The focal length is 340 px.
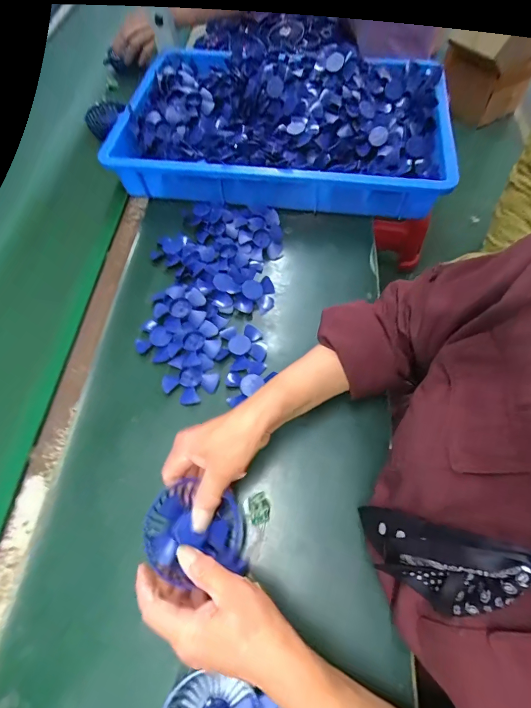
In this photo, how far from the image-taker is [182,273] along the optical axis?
20.47 inches

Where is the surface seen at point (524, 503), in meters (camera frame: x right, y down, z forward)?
(0.168, 0.097, 0.222)

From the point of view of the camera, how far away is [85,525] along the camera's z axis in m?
0.388

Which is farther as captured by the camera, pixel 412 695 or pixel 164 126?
pixel 164 126

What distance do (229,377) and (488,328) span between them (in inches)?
11.77

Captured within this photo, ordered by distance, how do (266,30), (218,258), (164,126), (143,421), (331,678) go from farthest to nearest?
1. (266,30)
2. (164,126)
3. (218,258)
4. (143,421)
5. (331,678)

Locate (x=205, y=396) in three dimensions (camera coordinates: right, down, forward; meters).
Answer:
(-0.080, 0.056, 0.457)

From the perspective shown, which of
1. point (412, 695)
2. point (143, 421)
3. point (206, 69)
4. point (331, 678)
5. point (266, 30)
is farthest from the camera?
point (266, 30)

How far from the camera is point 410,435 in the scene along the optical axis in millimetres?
304

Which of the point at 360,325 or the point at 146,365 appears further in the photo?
the point at 146,365

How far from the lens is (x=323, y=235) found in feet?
1.998

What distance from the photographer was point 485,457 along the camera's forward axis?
9.55 inches

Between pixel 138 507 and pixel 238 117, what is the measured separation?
734 mm

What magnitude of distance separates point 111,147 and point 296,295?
403mm

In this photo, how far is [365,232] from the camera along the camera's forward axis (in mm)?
614

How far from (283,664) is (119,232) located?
625 millimetres

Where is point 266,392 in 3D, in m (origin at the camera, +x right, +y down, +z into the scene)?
(0.001, 0.040, 0.353)

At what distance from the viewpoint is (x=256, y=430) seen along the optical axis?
340 millimetres

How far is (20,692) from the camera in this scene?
320 millimetres

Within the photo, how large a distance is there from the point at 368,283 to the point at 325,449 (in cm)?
27.4

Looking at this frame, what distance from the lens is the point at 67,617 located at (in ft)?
1.135

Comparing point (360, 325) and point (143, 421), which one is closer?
point (360, 325)
